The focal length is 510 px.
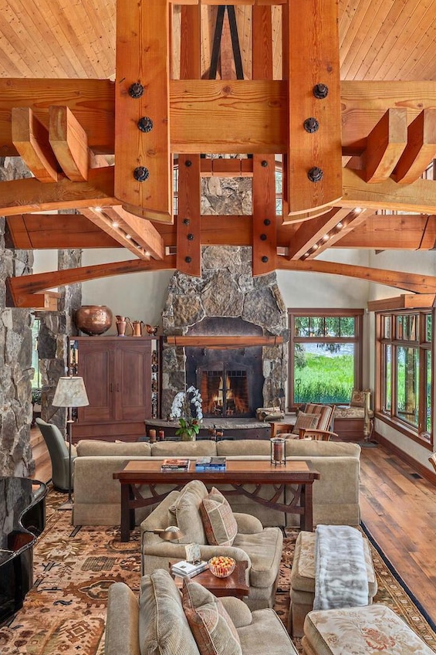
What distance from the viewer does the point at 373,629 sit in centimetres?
259

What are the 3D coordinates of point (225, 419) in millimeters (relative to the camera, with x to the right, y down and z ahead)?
(145, 1708, 9513)

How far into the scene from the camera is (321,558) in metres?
3.38

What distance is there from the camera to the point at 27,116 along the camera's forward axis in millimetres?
2015

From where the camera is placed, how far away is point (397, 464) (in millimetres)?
7756

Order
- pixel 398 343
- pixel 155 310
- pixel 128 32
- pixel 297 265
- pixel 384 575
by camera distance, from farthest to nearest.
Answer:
pixel 155 310 → pixel 398 343 → pixel 297 265 → pixel 384 575 → pixel 128 32

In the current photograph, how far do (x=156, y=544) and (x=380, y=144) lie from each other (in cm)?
297

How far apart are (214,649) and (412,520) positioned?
399 centimetres

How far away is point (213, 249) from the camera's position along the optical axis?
963 centimetres

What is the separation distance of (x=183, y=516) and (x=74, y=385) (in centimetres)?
285

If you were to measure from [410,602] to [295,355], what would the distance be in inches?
258

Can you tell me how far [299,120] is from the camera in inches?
78.4

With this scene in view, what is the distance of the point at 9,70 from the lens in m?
4.73

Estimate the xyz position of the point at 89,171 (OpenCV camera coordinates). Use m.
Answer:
(-0.57, -0.69, 2.28)

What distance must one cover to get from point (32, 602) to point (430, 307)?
5.48m

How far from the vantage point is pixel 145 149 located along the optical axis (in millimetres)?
2013

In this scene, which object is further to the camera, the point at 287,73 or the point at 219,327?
the point at 219,327

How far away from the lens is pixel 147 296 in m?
10.1

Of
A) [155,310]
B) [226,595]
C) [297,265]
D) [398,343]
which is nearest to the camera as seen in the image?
[226,595]

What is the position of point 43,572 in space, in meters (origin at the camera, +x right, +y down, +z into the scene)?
(-1.47, 2.06, 4.28)

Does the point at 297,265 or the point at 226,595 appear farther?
the point at 297,265

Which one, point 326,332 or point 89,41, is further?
point 326,332

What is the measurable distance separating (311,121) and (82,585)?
12.5 feet
